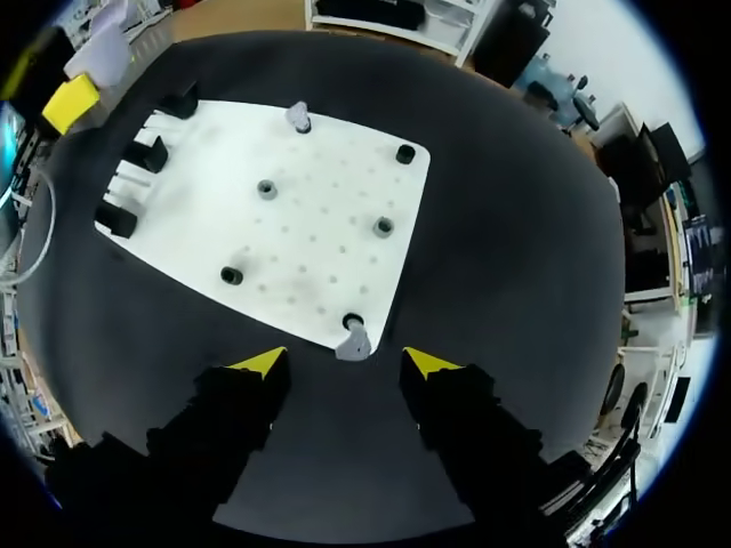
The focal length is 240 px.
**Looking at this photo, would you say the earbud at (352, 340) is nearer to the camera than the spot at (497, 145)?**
yes

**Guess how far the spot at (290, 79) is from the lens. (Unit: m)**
Around 0.18 metres.

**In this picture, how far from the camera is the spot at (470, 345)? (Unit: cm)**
15 centimetres, roughly.

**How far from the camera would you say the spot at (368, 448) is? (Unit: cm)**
I'd estimate 14 centimetres.

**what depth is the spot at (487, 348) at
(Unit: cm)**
It's roughly 16 centimetres from the lens.

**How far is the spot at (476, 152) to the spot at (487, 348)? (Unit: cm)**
Estimated: 17 centimetres.

